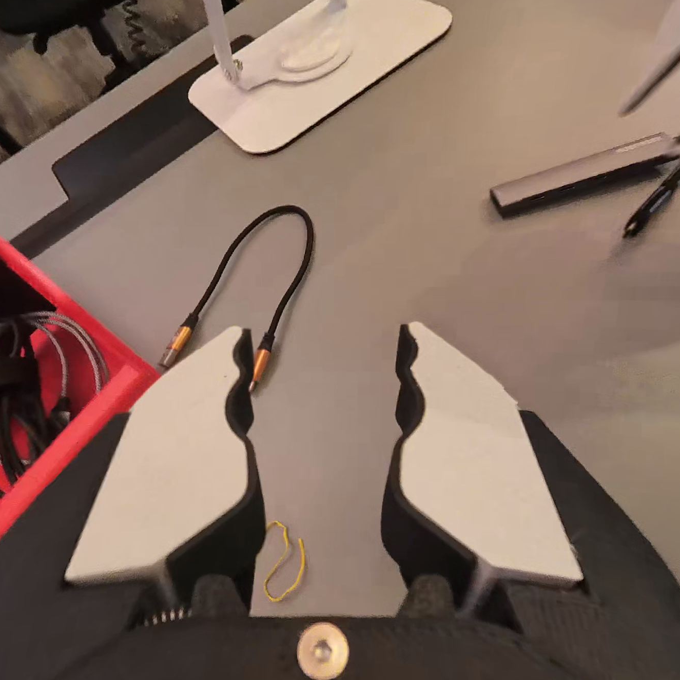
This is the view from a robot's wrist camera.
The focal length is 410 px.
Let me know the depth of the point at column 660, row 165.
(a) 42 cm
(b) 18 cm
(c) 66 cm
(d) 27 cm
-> (d) 27 cm
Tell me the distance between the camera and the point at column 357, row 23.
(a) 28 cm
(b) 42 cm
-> (b) 42 cm
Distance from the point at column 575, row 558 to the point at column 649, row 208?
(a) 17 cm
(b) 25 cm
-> (b) 25 cm
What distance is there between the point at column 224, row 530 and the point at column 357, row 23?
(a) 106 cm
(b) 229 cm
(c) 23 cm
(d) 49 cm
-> (d) 49 cm
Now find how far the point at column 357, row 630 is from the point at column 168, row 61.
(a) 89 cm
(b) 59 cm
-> (b) 59 cm
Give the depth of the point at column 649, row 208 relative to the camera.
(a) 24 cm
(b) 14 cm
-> (a) 24 cm
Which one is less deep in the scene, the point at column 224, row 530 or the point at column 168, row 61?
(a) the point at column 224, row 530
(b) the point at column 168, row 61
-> (a) the point at column 224, row 530
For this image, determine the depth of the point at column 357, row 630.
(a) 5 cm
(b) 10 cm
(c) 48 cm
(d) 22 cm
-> (a) 5 cm
